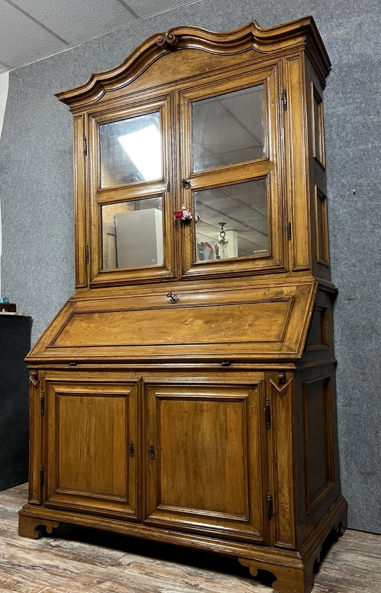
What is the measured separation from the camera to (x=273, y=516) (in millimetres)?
1511

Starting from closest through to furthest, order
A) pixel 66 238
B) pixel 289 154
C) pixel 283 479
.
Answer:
pixel 283 479, pixel 289 154, pixel 66 238

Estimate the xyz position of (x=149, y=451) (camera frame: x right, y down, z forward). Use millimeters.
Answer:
(-146, 552, 1735)

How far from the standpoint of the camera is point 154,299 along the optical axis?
6.61 ft

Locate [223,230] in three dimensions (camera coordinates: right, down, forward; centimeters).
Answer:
(13, -26, 196)

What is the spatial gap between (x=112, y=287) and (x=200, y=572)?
46.3 inches

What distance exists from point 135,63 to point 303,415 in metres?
1.63

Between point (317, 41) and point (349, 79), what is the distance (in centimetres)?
27

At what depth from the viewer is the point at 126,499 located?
1.76 m

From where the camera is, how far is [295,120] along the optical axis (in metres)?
1.85

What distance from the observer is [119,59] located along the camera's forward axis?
2.75m

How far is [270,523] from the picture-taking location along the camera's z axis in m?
1.52

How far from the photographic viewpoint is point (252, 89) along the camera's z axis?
1.94 m

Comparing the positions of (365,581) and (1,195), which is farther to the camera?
(1,195)

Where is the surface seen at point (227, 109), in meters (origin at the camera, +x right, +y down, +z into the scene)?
(0.15, -0.76, 1.98)

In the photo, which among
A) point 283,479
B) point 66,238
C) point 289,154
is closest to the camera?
point 283,479

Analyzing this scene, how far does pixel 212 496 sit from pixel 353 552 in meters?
0.59

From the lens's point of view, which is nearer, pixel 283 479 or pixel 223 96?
pixel 283 479

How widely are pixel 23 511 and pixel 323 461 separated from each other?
1.20 meters

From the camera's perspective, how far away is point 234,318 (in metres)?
1.74

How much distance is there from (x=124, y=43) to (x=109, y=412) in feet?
6.79

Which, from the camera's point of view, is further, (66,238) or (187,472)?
(66,238)

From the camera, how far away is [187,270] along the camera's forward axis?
202cm
